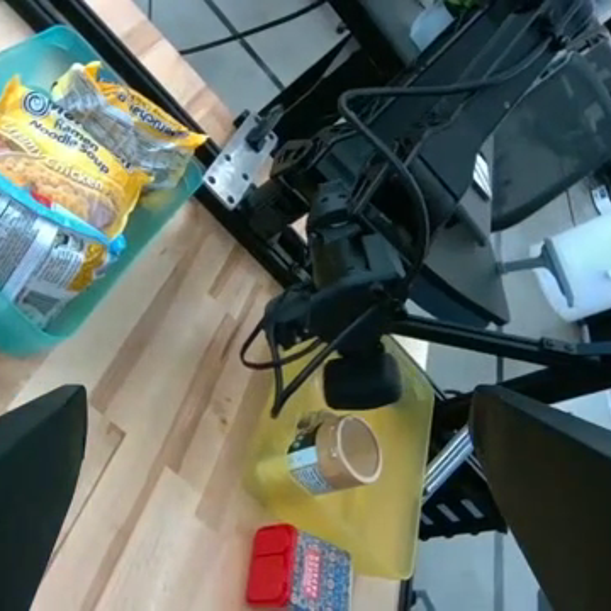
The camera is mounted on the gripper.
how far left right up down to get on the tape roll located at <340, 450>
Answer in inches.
2.9 right, then 7.8 down
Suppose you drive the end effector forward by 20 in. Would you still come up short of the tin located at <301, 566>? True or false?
False
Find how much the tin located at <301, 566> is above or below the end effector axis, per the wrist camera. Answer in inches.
11.7 down
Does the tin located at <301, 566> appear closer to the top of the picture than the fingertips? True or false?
False
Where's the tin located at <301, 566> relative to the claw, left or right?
right
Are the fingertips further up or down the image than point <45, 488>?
Up
